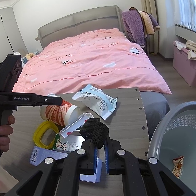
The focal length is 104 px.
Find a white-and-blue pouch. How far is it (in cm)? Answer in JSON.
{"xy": [99, 101], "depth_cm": 24.3}
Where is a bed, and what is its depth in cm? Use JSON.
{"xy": [94, 60], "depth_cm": 69.1}
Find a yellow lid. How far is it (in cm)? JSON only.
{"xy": [37, 136], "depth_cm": 22.8}
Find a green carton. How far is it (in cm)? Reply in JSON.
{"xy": [60, 143], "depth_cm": 18.8}
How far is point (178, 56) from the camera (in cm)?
108.4
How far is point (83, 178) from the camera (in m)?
0.13
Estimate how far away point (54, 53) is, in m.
1.21
